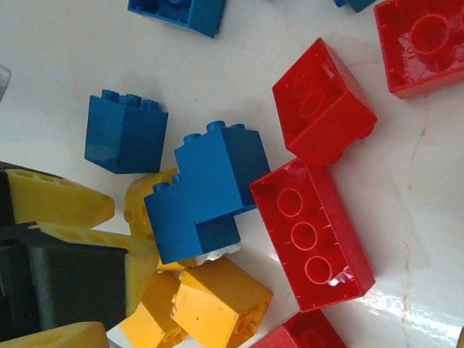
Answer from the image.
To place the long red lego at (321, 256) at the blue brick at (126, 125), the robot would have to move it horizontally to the left in the image.
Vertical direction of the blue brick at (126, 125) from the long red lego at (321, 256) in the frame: up
